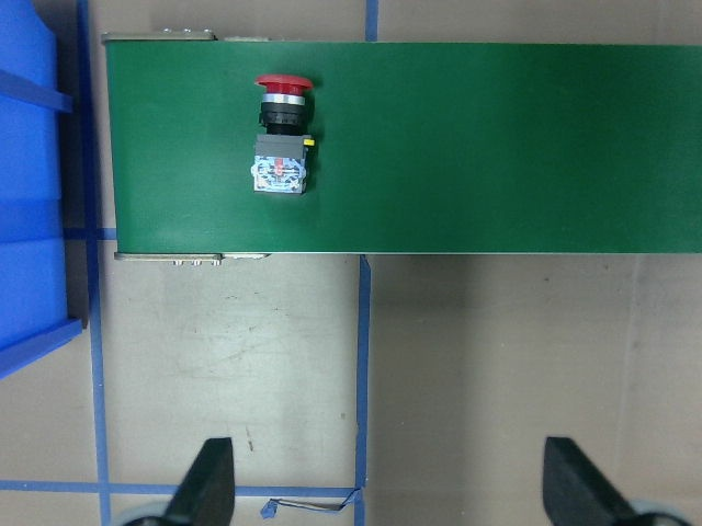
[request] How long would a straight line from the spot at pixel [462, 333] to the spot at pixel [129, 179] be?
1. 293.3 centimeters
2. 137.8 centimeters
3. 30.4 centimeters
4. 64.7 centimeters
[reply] 3.
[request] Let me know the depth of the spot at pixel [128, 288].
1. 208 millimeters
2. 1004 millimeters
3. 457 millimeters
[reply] 3.
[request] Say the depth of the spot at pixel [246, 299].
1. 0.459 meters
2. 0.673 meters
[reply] 1.
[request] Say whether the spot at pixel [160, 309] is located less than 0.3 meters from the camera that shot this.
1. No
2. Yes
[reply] 1.
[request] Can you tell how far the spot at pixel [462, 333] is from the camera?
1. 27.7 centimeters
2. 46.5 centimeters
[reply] 2.
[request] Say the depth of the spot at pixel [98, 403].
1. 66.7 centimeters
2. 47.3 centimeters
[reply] 2.
